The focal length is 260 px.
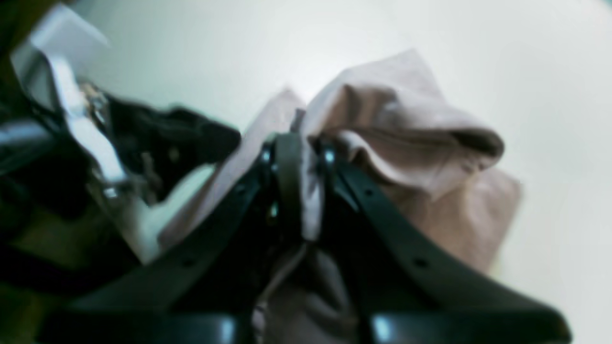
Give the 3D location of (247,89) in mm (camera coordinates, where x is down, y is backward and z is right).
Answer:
(-87, -274, -61)

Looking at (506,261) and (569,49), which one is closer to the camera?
(506,261)

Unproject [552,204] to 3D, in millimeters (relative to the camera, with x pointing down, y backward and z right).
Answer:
(27, -216, 205)

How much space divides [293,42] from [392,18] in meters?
0.12

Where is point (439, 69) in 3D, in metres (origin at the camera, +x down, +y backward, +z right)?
(-0.107, -0.272, 0.139)

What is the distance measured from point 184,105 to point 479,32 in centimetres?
32.9

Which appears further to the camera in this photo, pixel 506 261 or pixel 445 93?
pixel 445 93

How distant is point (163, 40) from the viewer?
0.997ft

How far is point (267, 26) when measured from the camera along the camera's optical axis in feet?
1.00

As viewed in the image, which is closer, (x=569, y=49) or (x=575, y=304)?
(x=575, y=304)

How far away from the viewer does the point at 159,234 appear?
22.2cm

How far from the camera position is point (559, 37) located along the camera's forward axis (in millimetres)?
280

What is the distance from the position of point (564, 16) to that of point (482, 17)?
9.4cm

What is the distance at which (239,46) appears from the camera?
295mm

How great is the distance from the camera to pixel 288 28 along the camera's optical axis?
300 mm

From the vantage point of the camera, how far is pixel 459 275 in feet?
0.17

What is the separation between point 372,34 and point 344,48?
0.04 metres

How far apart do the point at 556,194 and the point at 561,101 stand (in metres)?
0.10

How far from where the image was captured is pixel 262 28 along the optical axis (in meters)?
0.30

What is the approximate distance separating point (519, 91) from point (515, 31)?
83 millimetres

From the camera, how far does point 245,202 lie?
0.08 meters
